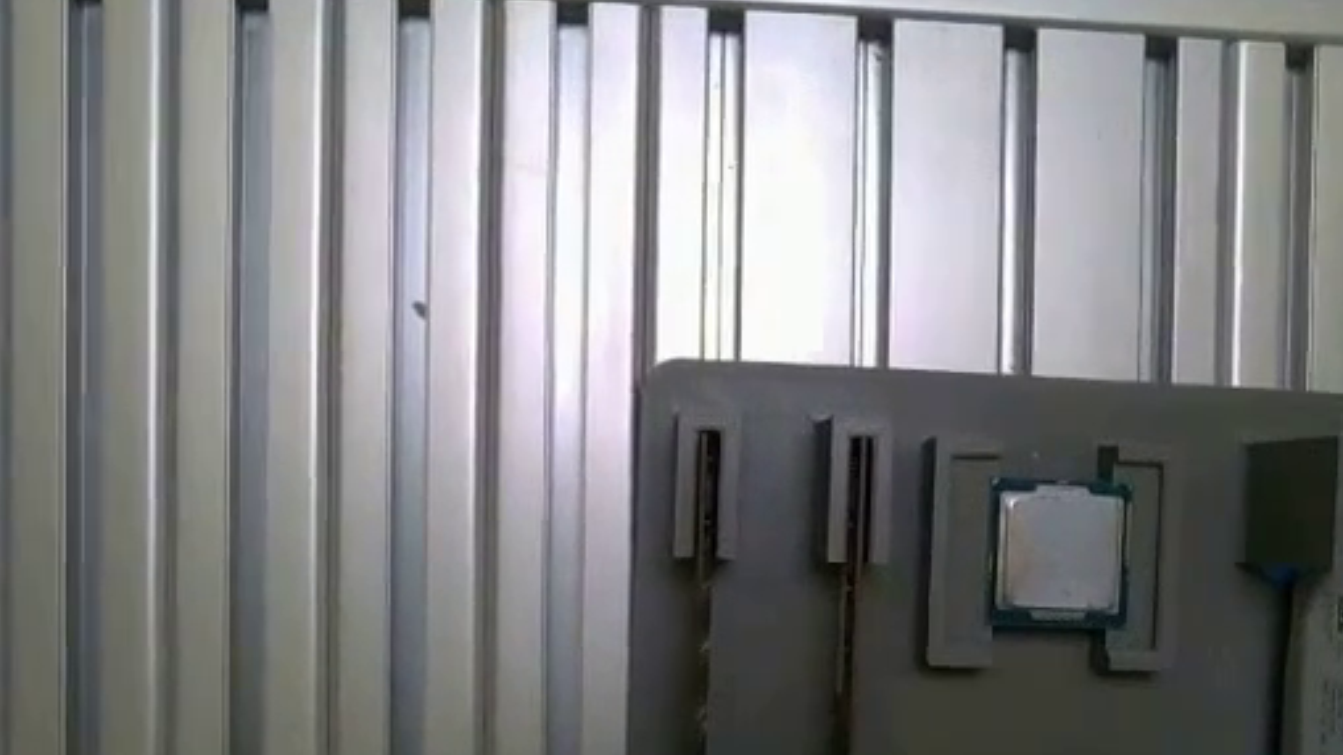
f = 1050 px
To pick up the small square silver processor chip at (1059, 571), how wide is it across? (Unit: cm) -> 3.3
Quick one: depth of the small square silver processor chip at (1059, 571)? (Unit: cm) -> 25.9
